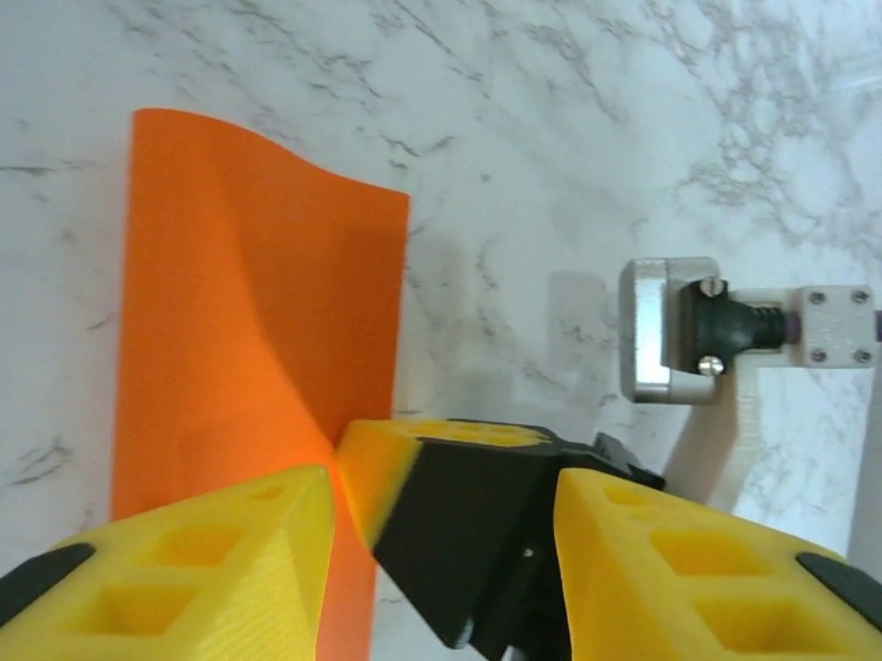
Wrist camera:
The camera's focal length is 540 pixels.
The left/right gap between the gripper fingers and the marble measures 0.052 m to the right.
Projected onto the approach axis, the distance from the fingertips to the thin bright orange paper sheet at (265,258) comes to 0.081 m.
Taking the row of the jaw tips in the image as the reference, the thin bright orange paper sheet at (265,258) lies above it.
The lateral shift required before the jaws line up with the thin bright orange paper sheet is 0.054 m to the left.
